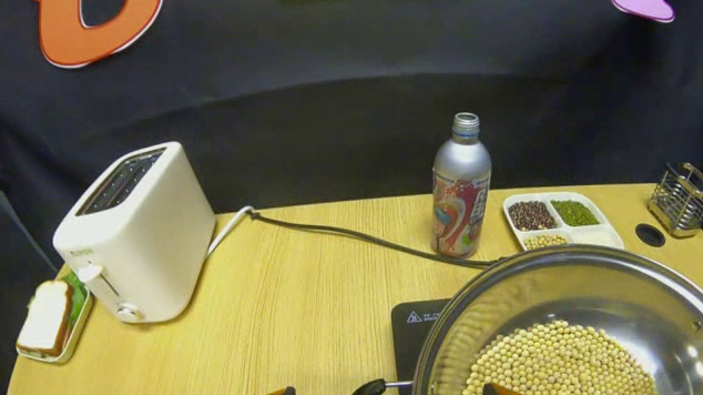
Which way does the white toaster need to move, left or right, to be horizontally centred in the photo?
Options: right | left
right
If the robot picked up the pot at pixel (x=599, y=287), which horizontal direction would it need to carry it to reach the metal bottle?
Options: right | left
left
With the gripper camera view in mind, would the metal bottle be wider than 2cm?
Options: Yes | No
Yes
quick one: in the image, would the metal bottle go down or up to get to the pot at pixel (x=599, y=287)?
Options: up | down
down
Going by the picture alone, is the white toaster up or down from the metal bottle? One word.
Options: down | up
down
